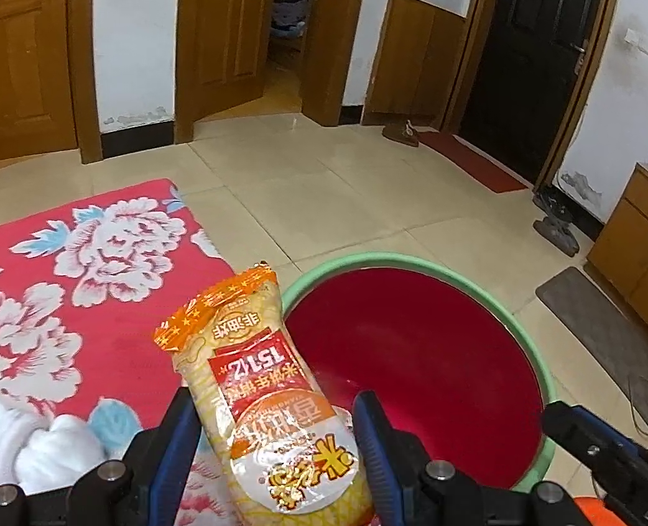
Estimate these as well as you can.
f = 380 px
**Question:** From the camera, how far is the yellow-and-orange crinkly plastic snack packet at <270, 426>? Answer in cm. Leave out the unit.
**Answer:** 9.5

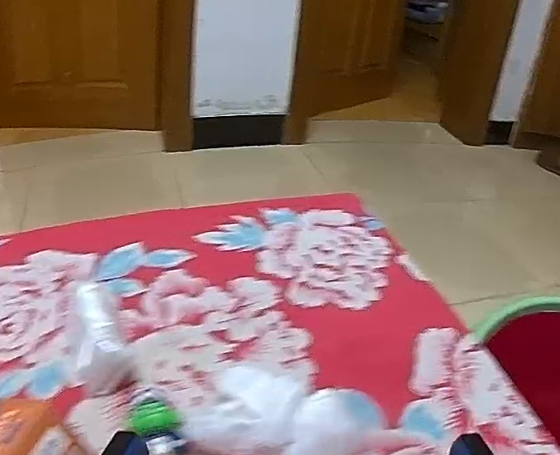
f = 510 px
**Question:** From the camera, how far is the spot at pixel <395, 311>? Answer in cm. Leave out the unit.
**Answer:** 36.1

